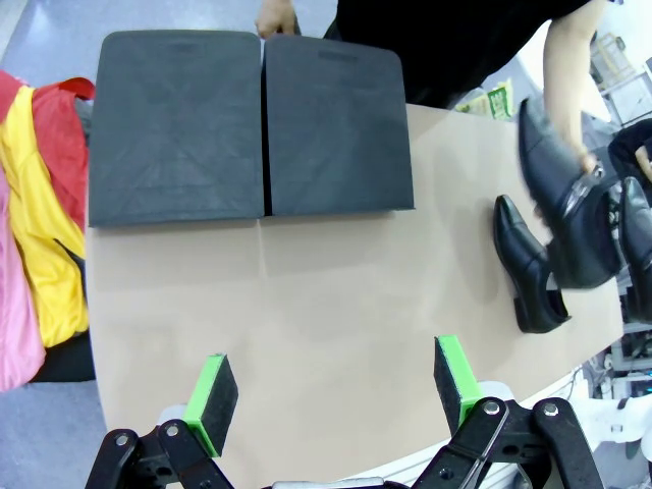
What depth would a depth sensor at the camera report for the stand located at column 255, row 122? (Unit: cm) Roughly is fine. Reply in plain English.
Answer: It's about 43 cm away.
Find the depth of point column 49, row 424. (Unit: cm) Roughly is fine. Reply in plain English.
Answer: Close to 100 cm.
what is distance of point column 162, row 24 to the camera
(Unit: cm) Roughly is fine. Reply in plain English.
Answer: 151 cm.
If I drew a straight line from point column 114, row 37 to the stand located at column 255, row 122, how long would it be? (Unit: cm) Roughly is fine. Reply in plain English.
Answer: ~23 cm
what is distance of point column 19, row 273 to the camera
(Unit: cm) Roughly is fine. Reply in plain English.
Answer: I'd estimate 65 cm.
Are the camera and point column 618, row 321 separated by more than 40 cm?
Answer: Yes
